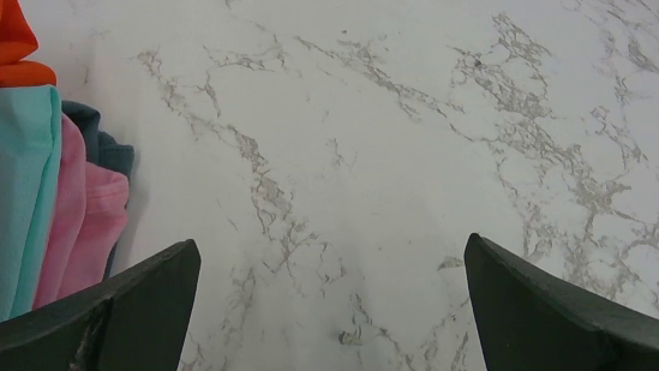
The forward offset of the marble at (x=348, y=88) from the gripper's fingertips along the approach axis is 15.0 cm.
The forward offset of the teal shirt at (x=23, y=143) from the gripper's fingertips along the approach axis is 4.4 cm.
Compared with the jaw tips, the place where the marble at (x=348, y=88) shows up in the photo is higher.
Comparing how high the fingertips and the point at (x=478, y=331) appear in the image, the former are higher.
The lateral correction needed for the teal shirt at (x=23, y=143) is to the left.
